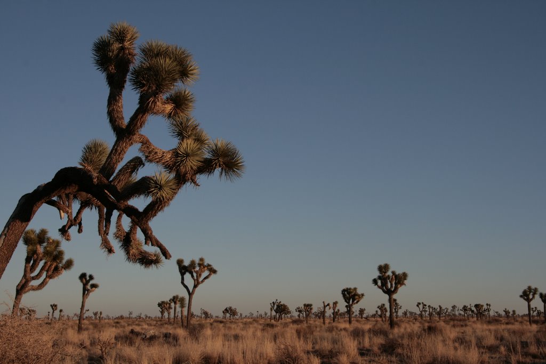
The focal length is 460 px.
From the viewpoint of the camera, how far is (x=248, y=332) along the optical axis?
23.1m

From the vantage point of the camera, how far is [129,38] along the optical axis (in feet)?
37.1

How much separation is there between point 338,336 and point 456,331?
9.50 meters

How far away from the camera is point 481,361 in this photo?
11688 mm

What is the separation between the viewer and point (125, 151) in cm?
997

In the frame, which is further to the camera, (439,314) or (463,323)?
(439,314)

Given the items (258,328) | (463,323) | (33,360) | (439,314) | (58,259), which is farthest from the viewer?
(439,314)

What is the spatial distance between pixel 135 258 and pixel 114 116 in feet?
10.8

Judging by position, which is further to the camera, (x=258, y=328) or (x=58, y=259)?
(x=258, y=328)

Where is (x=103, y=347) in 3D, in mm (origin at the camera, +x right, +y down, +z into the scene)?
(-5365, 5238, 14555)

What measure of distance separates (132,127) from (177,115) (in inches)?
63.8

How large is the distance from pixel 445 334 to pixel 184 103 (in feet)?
50.3

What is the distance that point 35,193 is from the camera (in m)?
9.84

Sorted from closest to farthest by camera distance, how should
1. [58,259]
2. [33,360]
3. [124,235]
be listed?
1. [33,360]
2. [124,235]
3. [58,259]

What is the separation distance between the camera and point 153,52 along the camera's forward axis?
1072 centimetres

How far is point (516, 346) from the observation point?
1505cm

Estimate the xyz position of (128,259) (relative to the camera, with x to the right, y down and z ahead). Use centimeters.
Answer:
(-337, 181, 1068)

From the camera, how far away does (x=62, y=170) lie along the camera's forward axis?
32.5ft

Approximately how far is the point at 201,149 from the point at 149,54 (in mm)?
2670

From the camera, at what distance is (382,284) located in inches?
1316

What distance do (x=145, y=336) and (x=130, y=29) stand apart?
14.8 metres

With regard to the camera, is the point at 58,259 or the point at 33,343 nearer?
the point at 33,343

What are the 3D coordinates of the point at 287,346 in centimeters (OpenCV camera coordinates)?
(36, 424, 1181)
